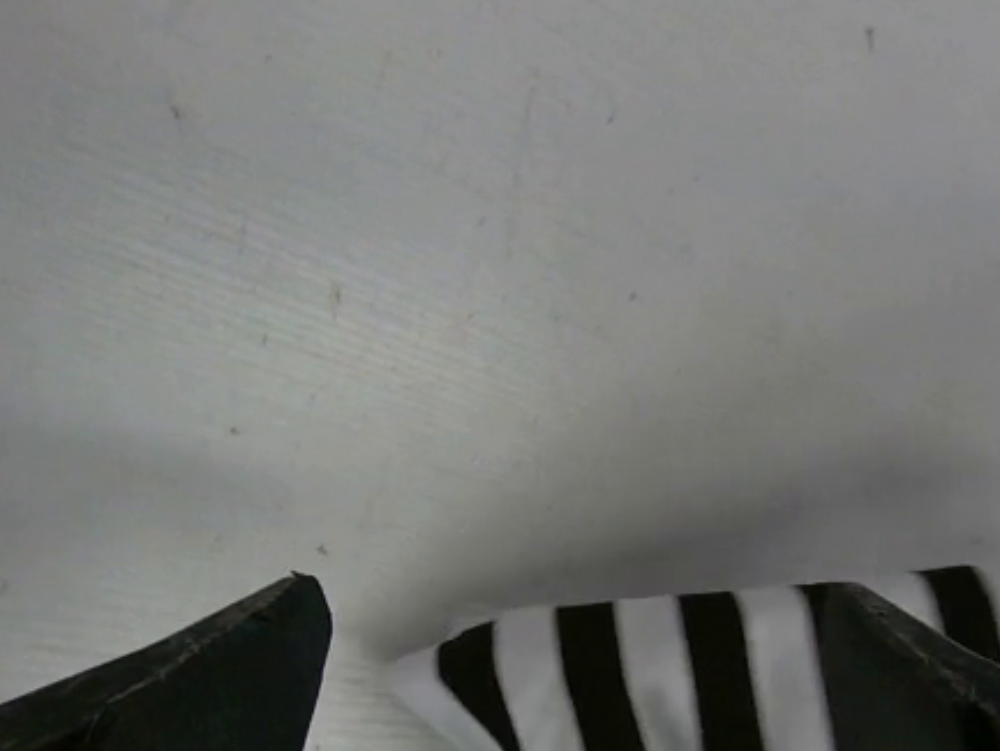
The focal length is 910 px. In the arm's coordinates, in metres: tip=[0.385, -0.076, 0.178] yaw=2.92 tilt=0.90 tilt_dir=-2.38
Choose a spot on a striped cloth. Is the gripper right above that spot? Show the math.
Striped cloth: pixel (585, 717)
Where the gripper would land: (284, 480)
Gap right in the picture: about 0.066 m
Gap up in the picture: about -0.069 m
Picture right, in the arm's axes = (cos(yaw), sin(yaw)) = (cos(2.92), sin(2.92)) = (-0.976, 0.220)
Picture up, in the arm's axes = (-sin(yaw), cos(yaw)) = (-0.220, -0.976)
Move = gap right * picture right + gap up * picture up = 0.066 * (-0.976, 0.220) + (-0.069) * (-0.220, -0.976) = (-0.049, 0.082) m
New position = tip + move = (0.385, -0.076) + (-0.049, 0.082) = (0.336, 0.006) m
Length of the move = sqrt((-0.049)^2 + 0.082^2) = 0.096 m
Lined up (within 0.02 m)? 0.096 >= 0.02, so no
